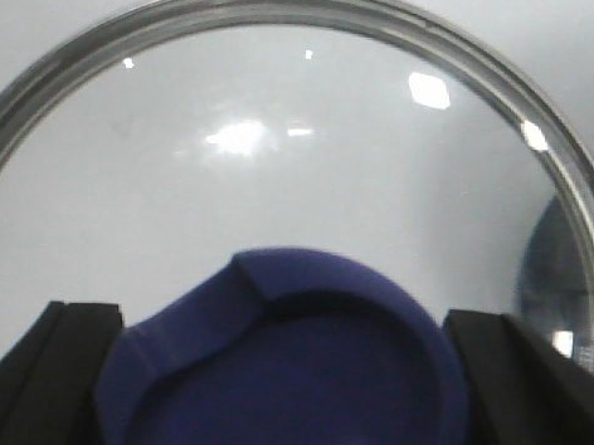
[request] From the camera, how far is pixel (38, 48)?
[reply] ~29.6 cm
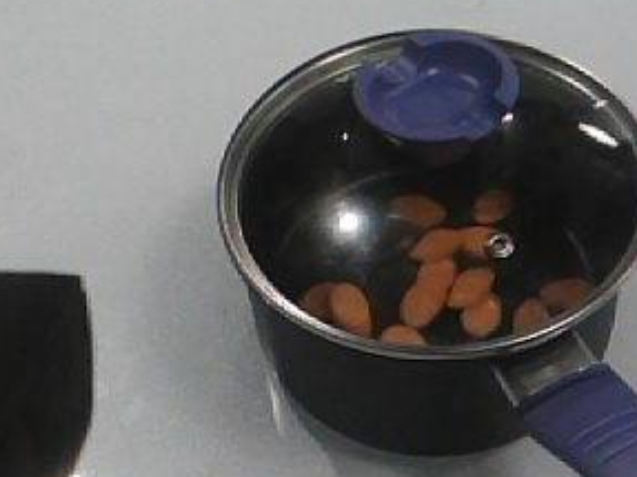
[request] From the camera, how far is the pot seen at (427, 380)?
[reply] ~39.2 cm
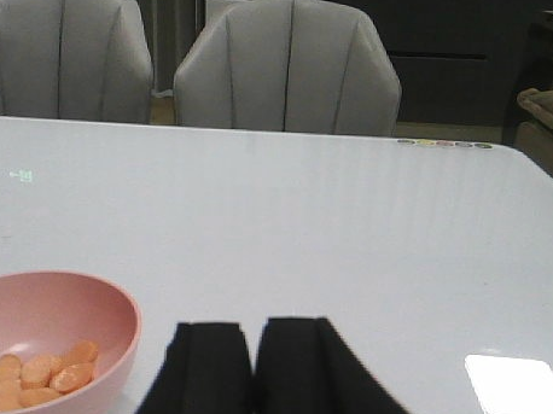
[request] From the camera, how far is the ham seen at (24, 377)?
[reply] ~35.7 cm
